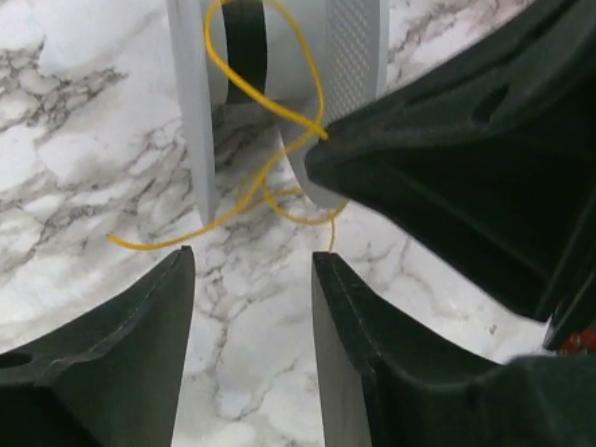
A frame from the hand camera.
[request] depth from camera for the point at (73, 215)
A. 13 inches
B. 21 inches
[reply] A
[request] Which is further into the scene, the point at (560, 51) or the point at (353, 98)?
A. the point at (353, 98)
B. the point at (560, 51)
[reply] A
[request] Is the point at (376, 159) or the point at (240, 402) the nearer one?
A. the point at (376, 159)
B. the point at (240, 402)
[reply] A
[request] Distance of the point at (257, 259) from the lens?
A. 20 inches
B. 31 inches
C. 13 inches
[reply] C
